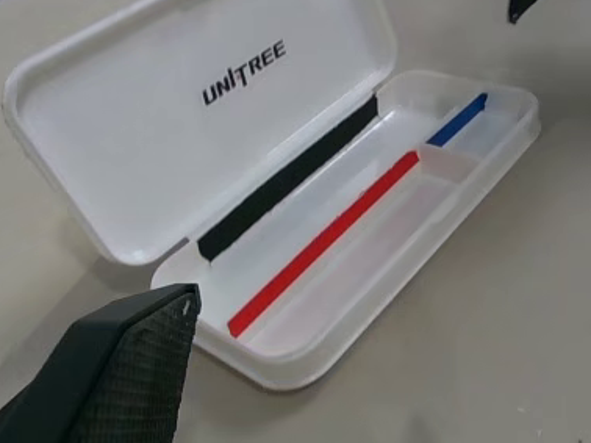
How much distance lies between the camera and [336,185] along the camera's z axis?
30.1cm

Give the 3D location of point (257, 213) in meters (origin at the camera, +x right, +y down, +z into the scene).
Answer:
(-0.017, -0.003, 0.290)

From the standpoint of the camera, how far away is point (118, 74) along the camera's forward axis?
235 mm

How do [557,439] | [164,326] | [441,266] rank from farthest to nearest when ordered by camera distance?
[441,266], [557,439], [164,326]

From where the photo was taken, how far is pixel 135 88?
0.24 metres

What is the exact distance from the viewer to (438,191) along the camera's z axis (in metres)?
0.28

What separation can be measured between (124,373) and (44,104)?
16.9 cm

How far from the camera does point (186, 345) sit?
4.02 inches

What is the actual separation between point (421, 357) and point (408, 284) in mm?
34

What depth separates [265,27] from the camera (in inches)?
10.83

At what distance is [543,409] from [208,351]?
124mm

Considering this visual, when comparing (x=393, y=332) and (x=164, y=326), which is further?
(x=393, y=332)

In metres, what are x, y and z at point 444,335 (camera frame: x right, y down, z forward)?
(0.056, 0.043, 0.223)

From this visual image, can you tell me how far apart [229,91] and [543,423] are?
0.594 ft

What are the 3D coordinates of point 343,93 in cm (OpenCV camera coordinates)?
(2.5, -6.4, 31.4)

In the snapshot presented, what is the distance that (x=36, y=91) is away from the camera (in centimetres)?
21.6

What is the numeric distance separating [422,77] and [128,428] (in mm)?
284

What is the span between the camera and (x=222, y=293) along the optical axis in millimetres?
263

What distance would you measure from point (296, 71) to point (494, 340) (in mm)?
154

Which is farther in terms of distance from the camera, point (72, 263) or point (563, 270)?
point (72, 263)

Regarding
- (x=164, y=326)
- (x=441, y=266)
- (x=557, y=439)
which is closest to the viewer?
(x=164, y=326)

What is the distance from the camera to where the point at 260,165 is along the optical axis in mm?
288

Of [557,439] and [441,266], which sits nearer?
[557,439]
